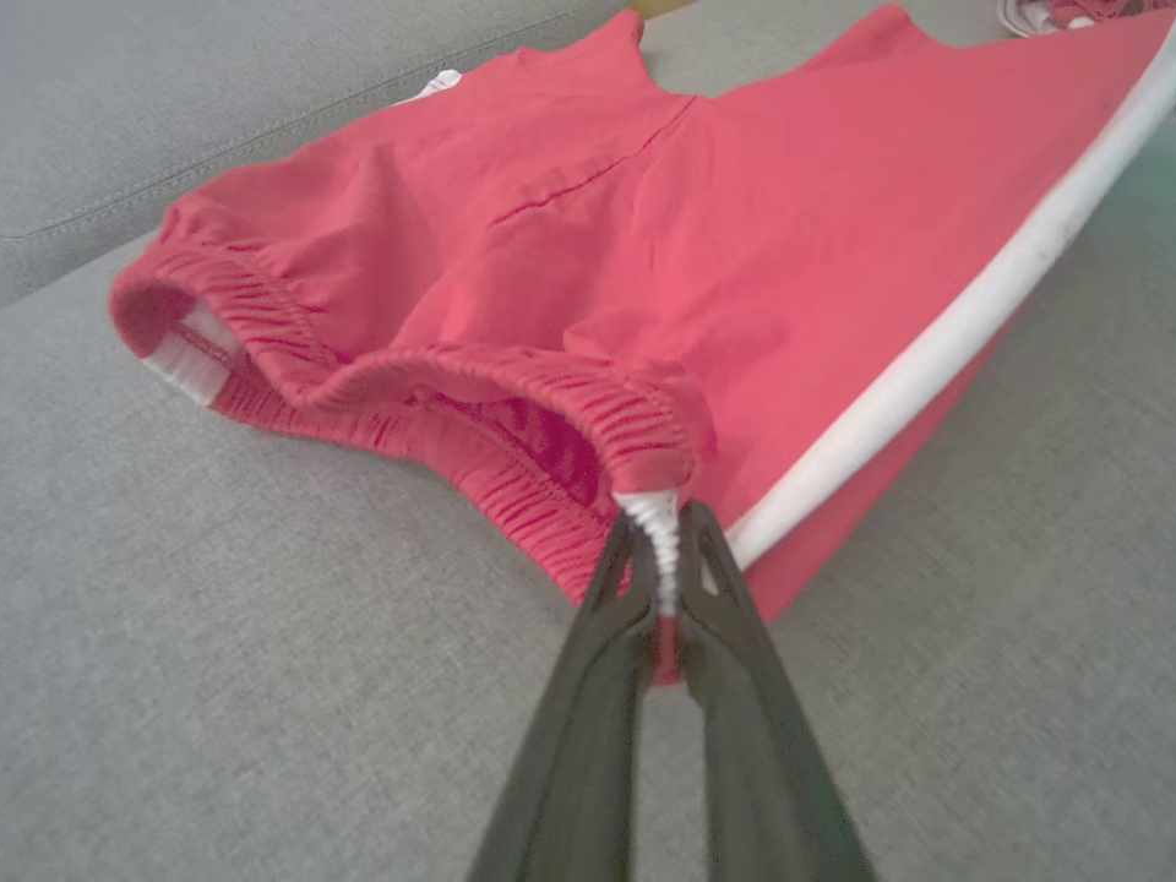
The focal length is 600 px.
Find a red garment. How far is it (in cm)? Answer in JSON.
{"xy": [572, 283], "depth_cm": 19.7}
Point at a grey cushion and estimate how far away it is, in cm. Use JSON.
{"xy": [109, 99], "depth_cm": 38.8}
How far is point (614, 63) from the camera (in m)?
0.298
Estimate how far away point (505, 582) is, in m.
0.154
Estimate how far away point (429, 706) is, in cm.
13.9
